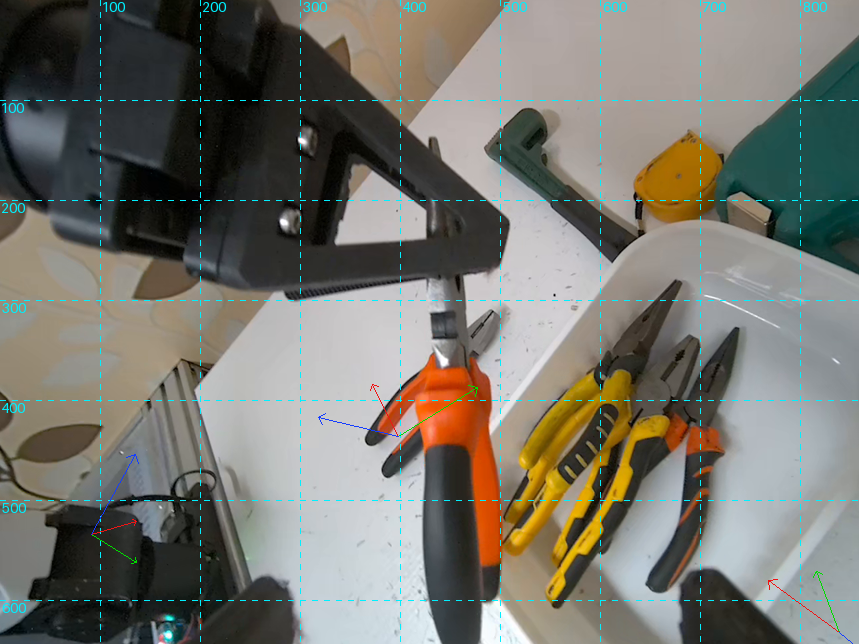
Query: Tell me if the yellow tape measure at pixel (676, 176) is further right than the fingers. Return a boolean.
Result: True
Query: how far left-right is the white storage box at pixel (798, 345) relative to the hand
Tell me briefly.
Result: Best guess: 8 in to the right.
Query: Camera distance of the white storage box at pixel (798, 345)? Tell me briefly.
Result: About 11 in.
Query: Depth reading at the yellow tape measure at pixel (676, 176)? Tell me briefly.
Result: Somewhere near 14 in.
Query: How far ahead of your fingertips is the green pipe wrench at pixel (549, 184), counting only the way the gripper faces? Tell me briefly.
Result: Approx. 14 in.
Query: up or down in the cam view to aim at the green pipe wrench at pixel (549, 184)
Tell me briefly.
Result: In the picture, up.
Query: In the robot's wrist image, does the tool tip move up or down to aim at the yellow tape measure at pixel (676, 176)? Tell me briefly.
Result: It has to go up to point at the yellow tape measure at pixel (676, 176).
